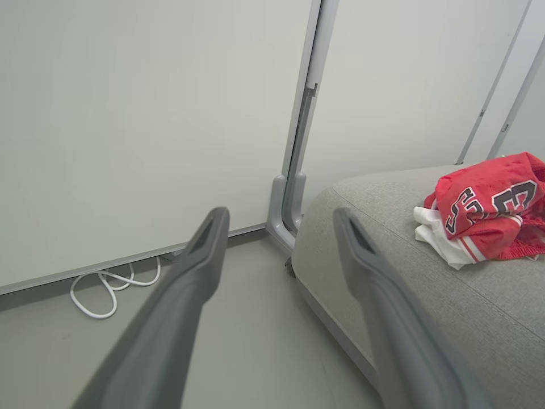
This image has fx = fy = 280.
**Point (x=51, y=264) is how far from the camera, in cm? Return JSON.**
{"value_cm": 59.1}

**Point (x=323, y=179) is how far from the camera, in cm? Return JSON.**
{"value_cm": 92.5}

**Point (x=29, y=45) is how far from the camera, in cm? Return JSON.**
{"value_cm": 41.1}

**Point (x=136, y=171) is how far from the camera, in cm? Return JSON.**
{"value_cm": 58.9}

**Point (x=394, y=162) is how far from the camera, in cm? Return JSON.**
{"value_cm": 108.0}

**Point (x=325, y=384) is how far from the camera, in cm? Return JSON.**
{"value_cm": 54.6}

